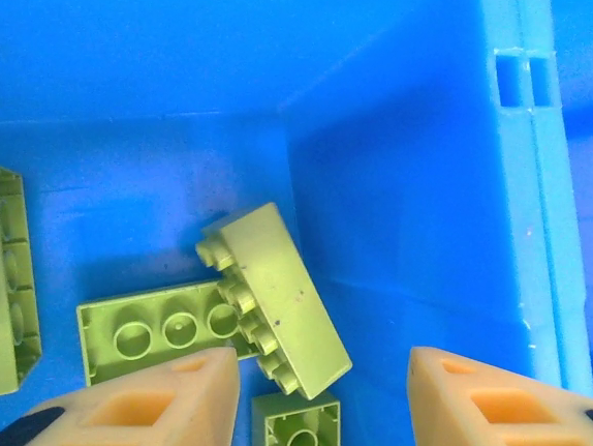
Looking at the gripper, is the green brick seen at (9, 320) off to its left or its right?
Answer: Left.
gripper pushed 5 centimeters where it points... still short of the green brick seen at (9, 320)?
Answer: No.
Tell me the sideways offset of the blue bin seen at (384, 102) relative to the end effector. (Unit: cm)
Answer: Right by 1.8 centimeters.
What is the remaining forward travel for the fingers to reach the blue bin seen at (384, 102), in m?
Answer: 0.050 meters.
